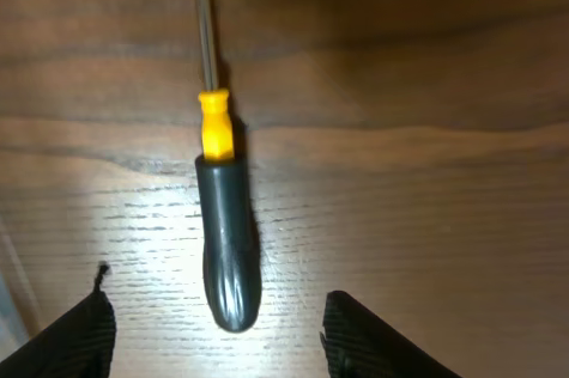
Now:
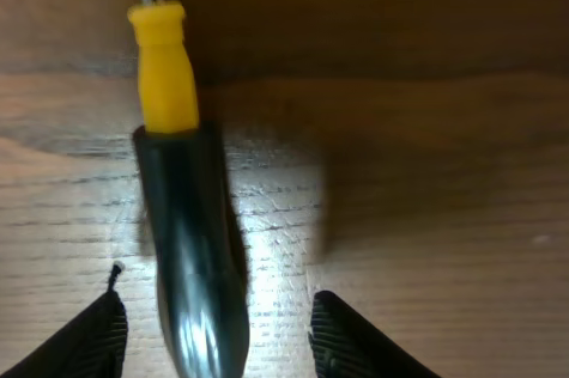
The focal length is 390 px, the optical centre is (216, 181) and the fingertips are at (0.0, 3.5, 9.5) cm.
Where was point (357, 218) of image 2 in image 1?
[331, 213]
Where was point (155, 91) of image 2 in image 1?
[210, 139]
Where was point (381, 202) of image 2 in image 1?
[345, 203]
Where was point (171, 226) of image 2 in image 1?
[214, 221]
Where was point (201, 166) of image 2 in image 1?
[236, 182]
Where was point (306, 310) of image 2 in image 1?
[299, 277]
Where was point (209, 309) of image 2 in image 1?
[237, 273]
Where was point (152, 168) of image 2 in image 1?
[206, 183]
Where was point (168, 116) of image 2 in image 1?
[217, 153]
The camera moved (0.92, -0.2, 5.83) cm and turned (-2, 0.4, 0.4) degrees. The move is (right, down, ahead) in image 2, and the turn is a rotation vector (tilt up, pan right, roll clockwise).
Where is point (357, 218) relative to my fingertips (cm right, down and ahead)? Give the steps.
Match in image 1: (331, 213)
Lens distortion: small
With the camera's turn undone = (331, 213) rotated by (2, -0.4, -0.4) degrees = (328, 198)
Shift in x = 328 - 357 = -29 px
Pixels from centre = 328 - 216 = 112 px
Depth = (focal length · move right - pixels from centre · move ahead) / shift = (390 · 0.92 - 112 · 5.83) / (-29) = (358.8 - 652.96) / (-29) = -294.16 / (-29) = 10.1 cm
Right of the camera = (x - centre x) · depth / focal length = (357 - 216) · 10.1 / 390 = 3.7 cm
Down from the camera = (y - centre y) · depth / focal length = (218 - 181) · 10.1 / 390 = 1.0 cm
Offset = (right, down, depth) - fingertips = (3.7, 1.0, 10.1) - (0.0, 3.5, 9.5) = (3.7, -2.5, 0.6) cm
If I closed now, would that point be between the fingertips? no
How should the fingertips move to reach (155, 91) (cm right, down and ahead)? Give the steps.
Match in image 1: (210, 139)
Lens distortion: small
With the camera's turn undone = (210, 139) rotated by (2, -0.4, -0.4) degrees = (207, 125)
Shift in x = 207 - 155 = 52 px
Pixels from centre = 207 - 216 = -9 px
Depth = (focal length · move right - pixels from centre · move ahead) / shift = (390 · 0.92 - (-9) · 5.83) / 52 = (358.8 - (-52.47)) / 52 = 411.27 / 52 = 7.9 cm
Right of the camera = (x - centre x) · depth / focal length = (155 - 216) · 7.9 / 390 = -1.2 cm
Down from the camera = (y - centre y) · depth / focal length = (91 - 181) · 7.9 / 390 = -1.8 cm
Offset = (right, down, depth) - fingertips = (-1.2, -1.8, 7.9) - (0.0, 3.5, 9.5) = (-1.2, -5.3, -1.6) cm
If I closed now, would that point be between the fingertips? no
